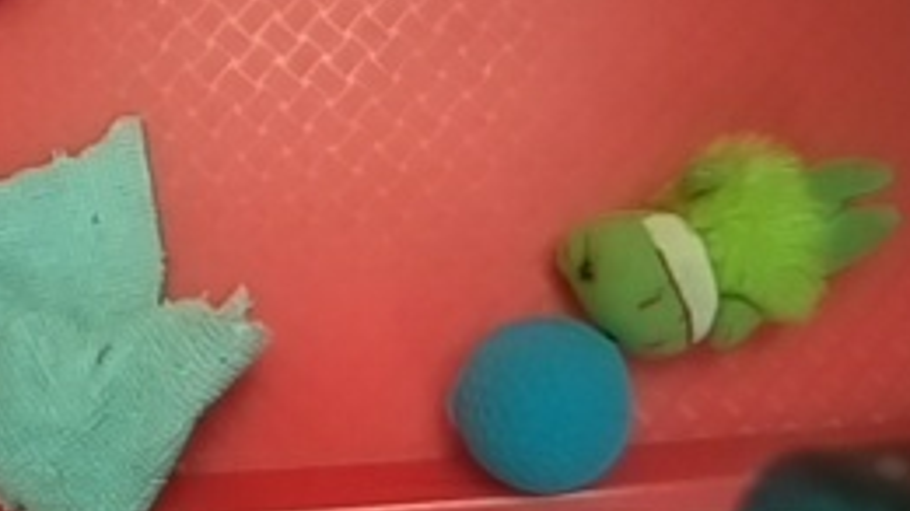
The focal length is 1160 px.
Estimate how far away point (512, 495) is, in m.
0.27
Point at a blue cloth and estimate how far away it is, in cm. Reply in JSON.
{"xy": [33, 344], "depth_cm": 26.4}
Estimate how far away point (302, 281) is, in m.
0.29
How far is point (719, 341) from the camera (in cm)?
26.5
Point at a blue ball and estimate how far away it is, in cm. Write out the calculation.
Pixel: (547, 404)
Edges: (453, 414), (631, 396)
Size in pixels = √((631 - 453)² + (414 - 396)²) = 179 px
Physical size ≈ 4.1 cm
Distance from the camera = focal length × physical size / size in pixels = 1160 × 4.1 / 179 = 26.6 cm
